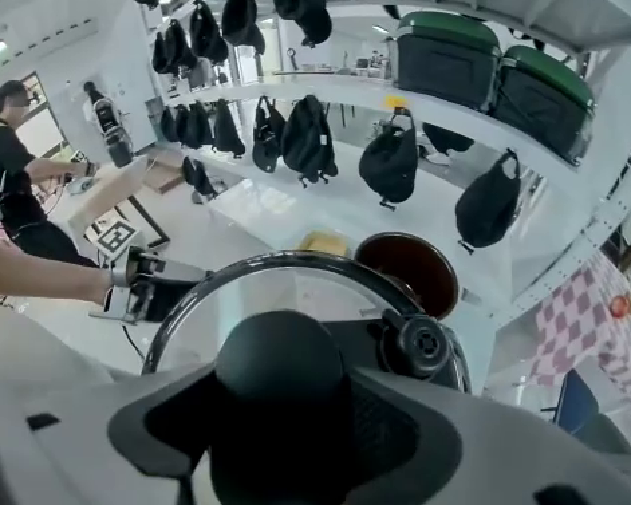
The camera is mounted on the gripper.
- If I'm looking through this camera, how far away is the round black knob at pixel (279,374)?
- 3.3 inches
- The small round black valve at pixel (422,346) — depth?
- 4.5 inches
- Distance of point (224,356) from the lens?
- 3.4 inches
- Estimate the true distance between the small round black valve at pixel (422,346) and the round black knob at pixel (279,374).
- 3.5 inches
- Tell me how far it is between point (224,356) and point (425,219).
- 32.0 inches
- What's the camera's distance to point (442,225)?
- 28.2 inches
- Taking depth into account, what's the distance between point (465,264) and point (401,102)?
- 20.2 inches
- What is the distance between the camera and point (401,102)?
- 16.5 inches
